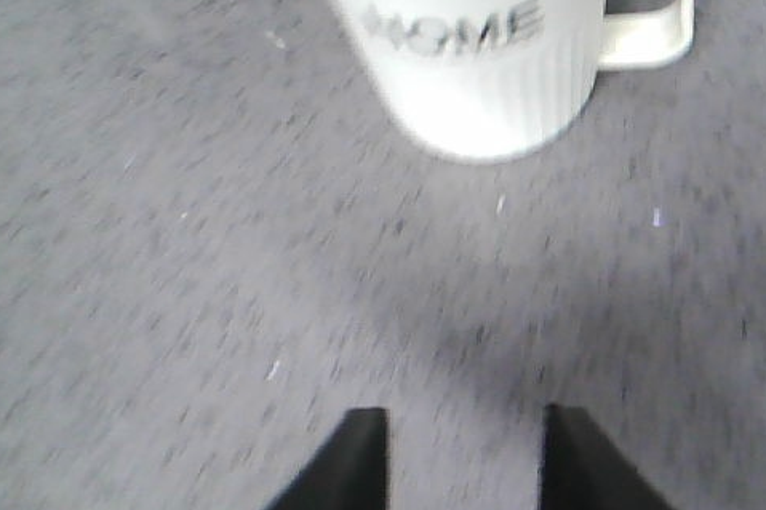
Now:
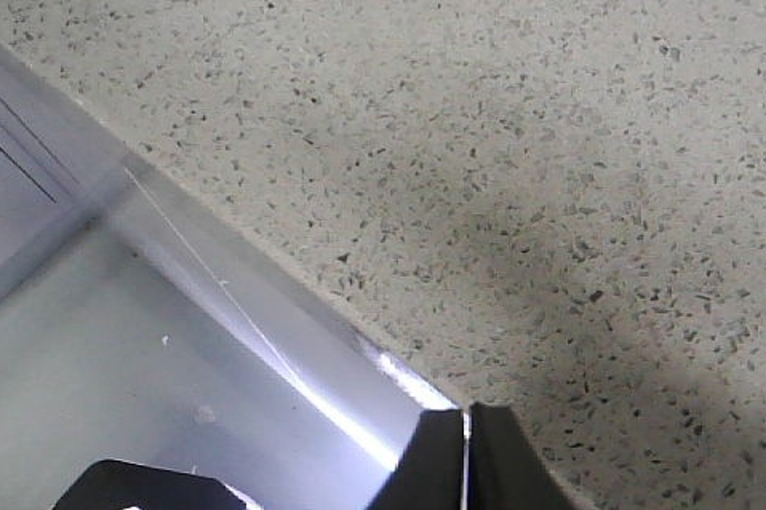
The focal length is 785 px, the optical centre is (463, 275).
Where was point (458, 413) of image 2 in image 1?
on the gripper
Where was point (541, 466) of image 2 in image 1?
on the gripper
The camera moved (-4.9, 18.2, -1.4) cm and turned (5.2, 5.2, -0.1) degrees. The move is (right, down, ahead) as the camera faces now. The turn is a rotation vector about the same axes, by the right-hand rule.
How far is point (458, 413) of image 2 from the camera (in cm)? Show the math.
Same point in image 1: it moves with the camera, so can't triangulate
Estimated depth ≈ 11.1 cm
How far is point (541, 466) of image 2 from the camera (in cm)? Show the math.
Same point in image 1: it moves with the camera, so can't triangulate
Estimated depth ≈ 9.4 cm
